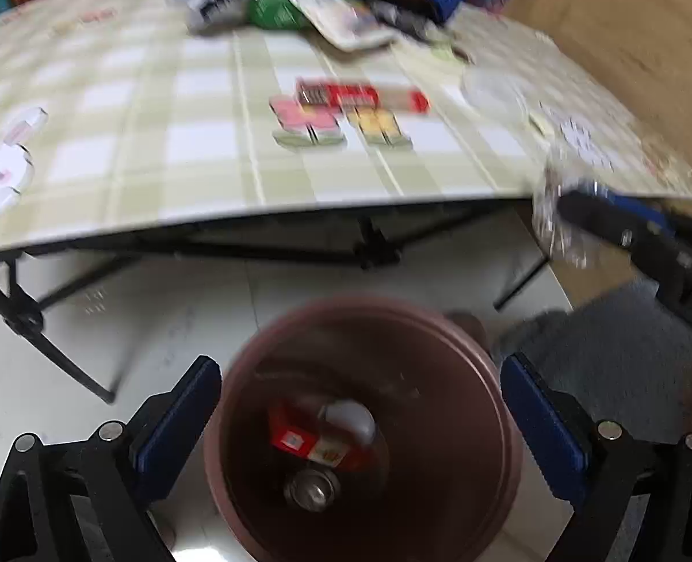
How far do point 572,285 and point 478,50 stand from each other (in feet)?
2.33

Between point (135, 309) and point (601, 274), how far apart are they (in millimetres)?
1039

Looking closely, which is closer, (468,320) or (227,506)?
(227,506)

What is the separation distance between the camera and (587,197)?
5.02 inches

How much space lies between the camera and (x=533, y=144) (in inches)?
9.15

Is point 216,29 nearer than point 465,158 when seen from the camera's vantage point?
No

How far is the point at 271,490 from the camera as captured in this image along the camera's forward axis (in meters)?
0.34

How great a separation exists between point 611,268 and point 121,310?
107.5 cm

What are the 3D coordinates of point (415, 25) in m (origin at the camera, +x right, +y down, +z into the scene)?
(0.056, -0.208, 0.231)

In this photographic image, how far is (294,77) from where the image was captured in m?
0.20

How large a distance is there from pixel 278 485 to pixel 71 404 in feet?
1.36

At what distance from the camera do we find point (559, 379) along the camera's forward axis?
0.29m

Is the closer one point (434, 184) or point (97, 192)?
point (97, 192)

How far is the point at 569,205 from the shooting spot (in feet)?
0.44

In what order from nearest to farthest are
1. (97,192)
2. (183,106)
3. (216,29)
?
1. (97,192)
2. (183,106)
3. (216,29)

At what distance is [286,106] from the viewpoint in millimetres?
181

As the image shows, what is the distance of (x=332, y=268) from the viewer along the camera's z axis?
72.2 cm

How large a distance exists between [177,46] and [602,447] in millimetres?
318

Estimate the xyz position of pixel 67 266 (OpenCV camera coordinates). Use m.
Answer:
(-0.584, -0.018, 0.572)

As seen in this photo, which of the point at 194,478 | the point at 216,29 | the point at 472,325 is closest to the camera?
the point at 216,29

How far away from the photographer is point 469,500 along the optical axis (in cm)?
26.3

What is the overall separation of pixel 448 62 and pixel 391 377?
12.90 inches

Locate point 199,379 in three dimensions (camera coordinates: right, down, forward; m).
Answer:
(-0.042, 0.028, 0.093)
